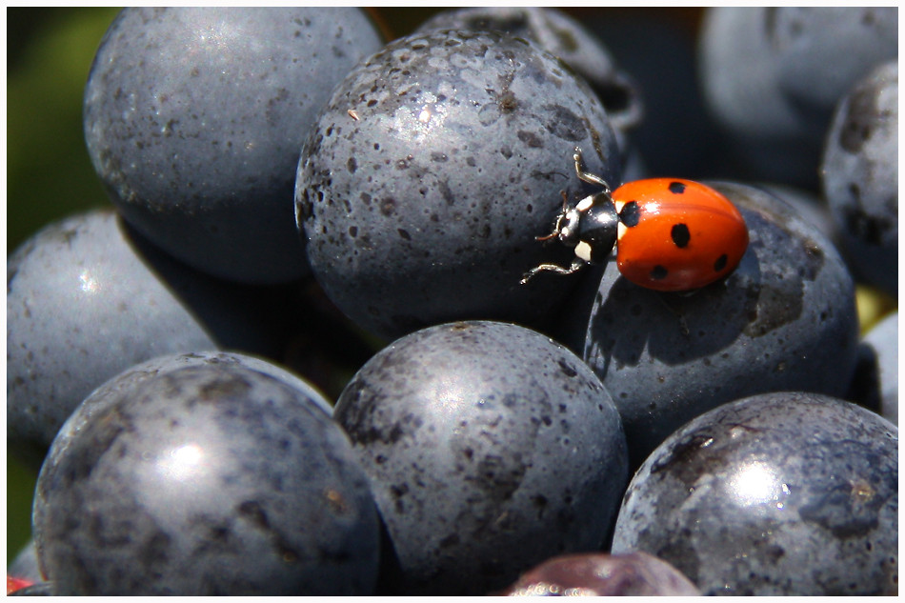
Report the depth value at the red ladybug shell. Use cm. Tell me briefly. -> Somewhere near 5.5 centimetres.
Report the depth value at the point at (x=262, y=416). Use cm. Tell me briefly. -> Somewhere near 4.8 centimetres.
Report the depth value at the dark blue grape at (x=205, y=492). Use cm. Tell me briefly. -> Somewhere near 4.6 centimetres.
